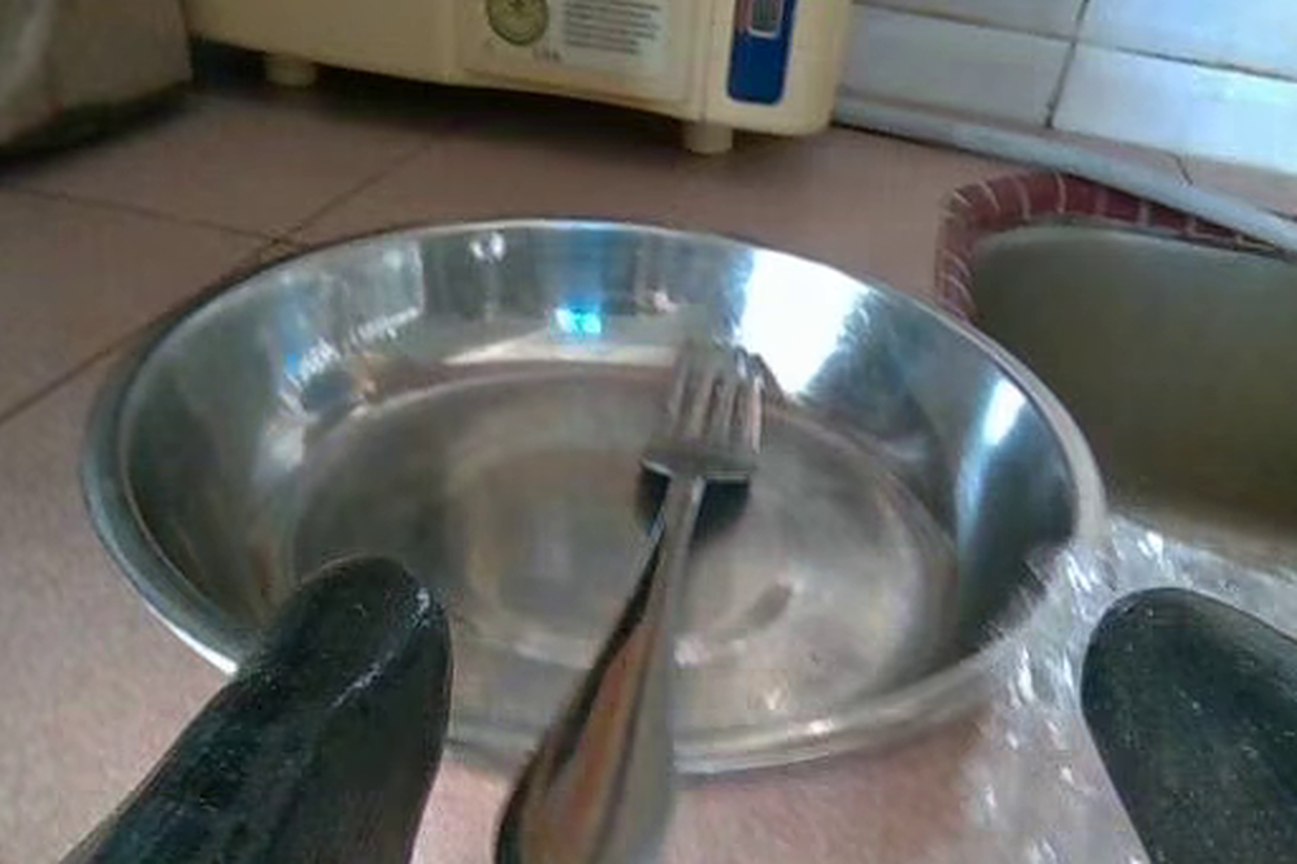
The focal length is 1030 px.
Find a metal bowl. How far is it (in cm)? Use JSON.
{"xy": [434, 399], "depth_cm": 21.6}
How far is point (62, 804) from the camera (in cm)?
14.0
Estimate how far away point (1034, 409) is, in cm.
19.3
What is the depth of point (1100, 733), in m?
0.101
